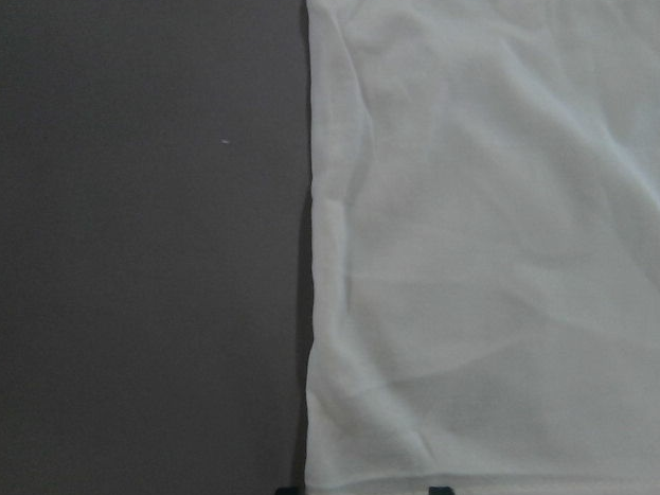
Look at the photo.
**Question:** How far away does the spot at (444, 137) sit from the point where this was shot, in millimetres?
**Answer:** 176

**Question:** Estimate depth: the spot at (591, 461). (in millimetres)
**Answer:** 172

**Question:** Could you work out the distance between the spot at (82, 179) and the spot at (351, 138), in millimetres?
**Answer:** 89

